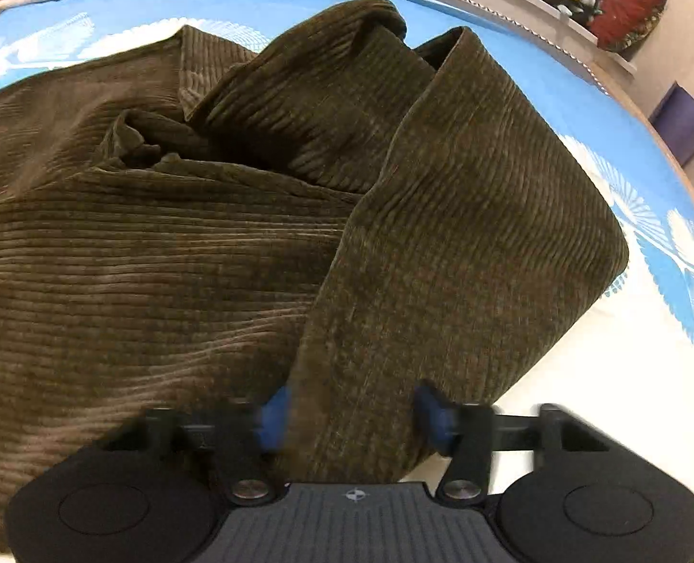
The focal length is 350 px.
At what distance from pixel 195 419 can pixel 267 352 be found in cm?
5.5

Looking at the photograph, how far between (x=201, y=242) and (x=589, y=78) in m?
1.23

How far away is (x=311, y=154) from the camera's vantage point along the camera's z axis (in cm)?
21.0

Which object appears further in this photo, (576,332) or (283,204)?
(576,332)

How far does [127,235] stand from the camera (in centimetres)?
14.6

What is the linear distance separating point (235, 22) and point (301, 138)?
0.34 m

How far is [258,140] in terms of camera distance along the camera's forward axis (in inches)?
8.06

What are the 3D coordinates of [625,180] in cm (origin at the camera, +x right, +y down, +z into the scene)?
(44.7, -17.0, 43.7)

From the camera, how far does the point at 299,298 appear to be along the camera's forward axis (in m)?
0.16

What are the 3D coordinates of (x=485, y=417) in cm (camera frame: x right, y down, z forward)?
(3.6, 3.5, 8.5)

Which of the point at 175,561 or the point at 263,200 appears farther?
the point at 263,200

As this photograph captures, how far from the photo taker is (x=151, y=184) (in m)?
0.15

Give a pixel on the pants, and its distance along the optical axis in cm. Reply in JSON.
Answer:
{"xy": [168, 267], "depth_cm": 14.4}

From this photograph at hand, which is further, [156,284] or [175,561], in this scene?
[156,284]

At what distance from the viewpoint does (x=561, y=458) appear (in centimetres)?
5.9

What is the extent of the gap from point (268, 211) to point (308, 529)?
0.15 metres

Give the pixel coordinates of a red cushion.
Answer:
(629,14)

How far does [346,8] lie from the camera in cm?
18.8

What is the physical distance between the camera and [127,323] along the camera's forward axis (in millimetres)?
127

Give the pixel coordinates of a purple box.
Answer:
(682, 123)

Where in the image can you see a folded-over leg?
(465, 247)
